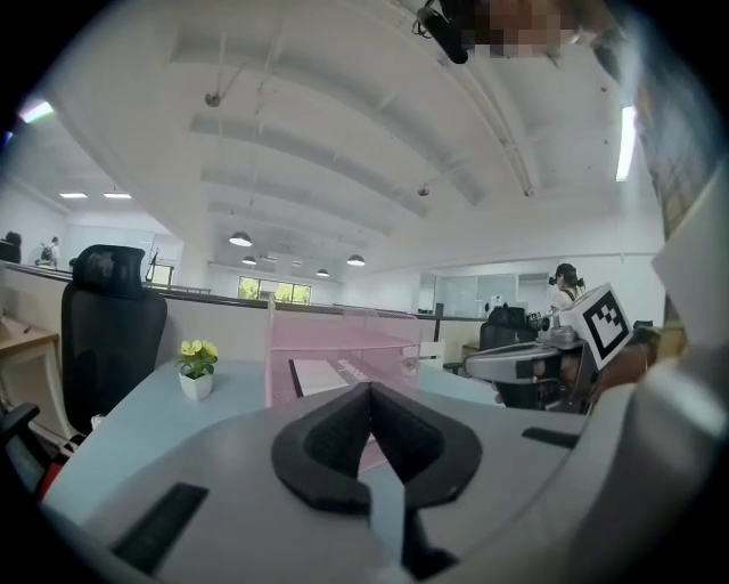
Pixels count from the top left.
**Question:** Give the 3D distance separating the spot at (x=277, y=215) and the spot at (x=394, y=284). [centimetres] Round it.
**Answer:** The distance is about 382cm.

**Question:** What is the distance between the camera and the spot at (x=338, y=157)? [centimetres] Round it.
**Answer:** The camera is 260cm from the spot at (x=338, y=157).

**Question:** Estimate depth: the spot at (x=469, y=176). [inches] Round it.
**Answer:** It's about 99in away.

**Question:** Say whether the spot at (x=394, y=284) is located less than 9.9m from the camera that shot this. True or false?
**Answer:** true

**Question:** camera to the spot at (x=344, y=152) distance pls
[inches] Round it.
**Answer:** Roughly 97in.

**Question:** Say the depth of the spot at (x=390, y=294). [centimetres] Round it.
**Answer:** I'd say 519cm.

